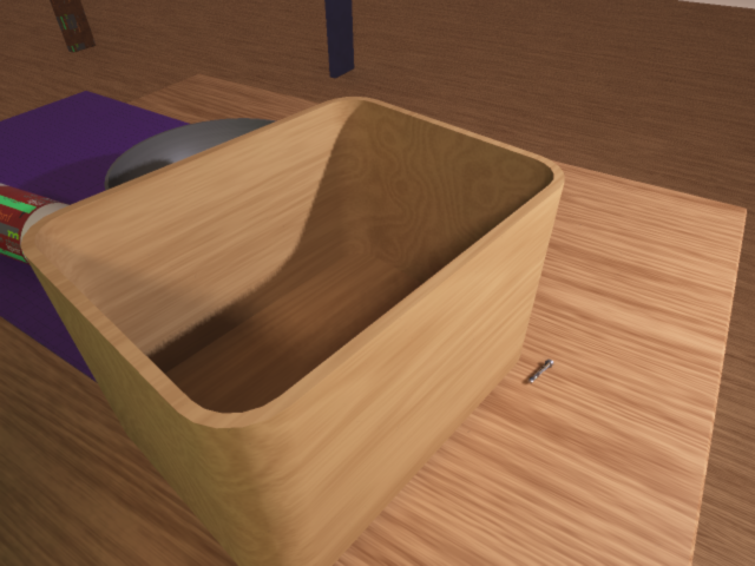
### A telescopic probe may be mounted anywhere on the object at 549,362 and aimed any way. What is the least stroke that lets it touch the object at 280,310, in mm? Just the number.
13

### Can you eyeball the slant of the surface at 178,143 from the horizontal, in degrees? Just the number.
79

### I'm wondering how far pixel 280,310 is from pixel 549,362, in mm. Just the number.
189

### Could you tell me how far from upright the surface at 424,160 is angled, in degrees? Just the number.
0

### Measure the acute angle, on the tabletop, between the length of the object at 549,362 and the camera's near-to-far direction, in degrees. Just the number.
48

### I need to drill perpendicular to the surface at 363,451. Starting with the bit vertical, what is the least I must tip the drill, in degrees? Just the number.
90

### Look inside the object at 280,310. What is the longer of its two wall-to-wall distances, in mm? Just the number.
211

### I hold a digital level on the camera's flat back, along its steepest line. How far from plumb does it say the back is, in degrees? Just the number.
41

